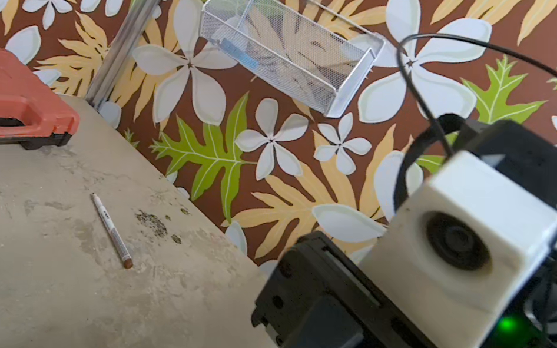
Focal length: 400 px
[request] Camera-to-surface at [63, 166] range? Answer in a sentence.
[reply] In camera coordinates, the surface at [63, 166] has a depth of 53.8 cm.
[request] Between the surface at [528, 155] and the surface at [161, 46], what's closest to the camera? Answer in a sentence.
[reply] Depth-wise, of the surface at [528, 155] and the surface at [161, 46], the nearer is the surface at [528, 155].
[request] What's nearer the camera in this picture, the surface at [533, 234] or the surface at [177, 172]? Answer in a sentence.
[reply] Out of the surface at [533, 234] and the surface at [177, 172], closest to the camera is the surface at [533, 234].
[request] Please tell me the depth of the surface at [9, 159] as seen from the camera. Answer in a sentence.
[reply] The camera sees the surface at [9, 159] at a depth of 46.7 cm.
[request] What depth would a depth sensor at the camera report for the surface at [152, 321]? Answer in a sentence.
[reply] The estimated depth of the surface at [152, 321] from the camera is 43.2 cm.
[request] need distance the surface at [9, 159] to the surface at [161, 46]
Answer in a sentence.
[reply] The actual distance between the surface at [9, 159] and the surface at [161, 46] is close to 43.4 cm.
